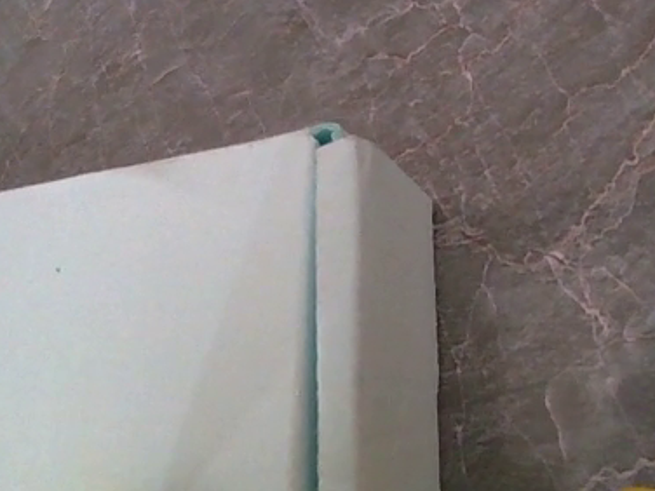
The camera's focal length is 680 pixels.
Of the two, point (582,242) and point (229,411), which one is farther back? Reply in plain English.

That's point (582,242).

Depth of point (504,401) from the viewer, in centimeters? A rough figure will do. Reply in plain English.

12 centimetres from the camera.

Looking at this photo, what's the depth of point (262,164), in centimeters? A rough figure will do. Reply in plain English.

Maybe 11 centimetres.

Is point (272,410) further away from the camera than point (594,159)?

no

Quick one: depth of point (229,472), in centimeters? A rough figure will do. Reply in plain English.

Around 10 centimetres.

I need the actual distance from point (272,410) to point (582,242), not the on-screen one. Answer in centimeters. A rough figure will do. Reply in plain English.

About 6 centimetres.

